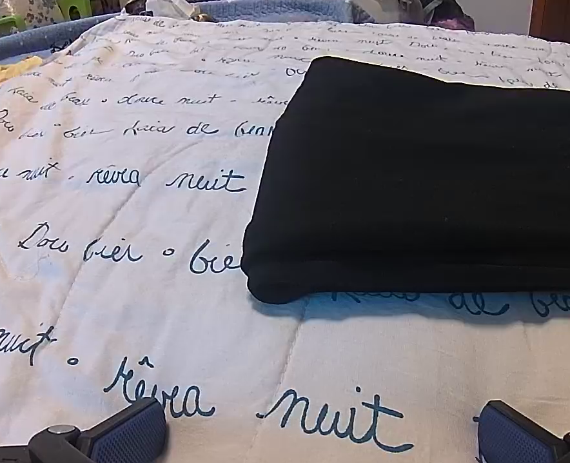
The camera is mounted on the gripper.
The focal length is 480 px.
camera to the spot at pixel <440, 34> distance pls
roughly 0.634 m
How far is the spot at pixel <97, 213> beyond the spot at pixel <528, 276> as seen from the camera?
roughly 0.088 m
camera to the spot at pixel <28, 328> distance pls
roughly 0.179 m
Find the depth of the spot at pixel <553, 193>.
roughly 0.188 m
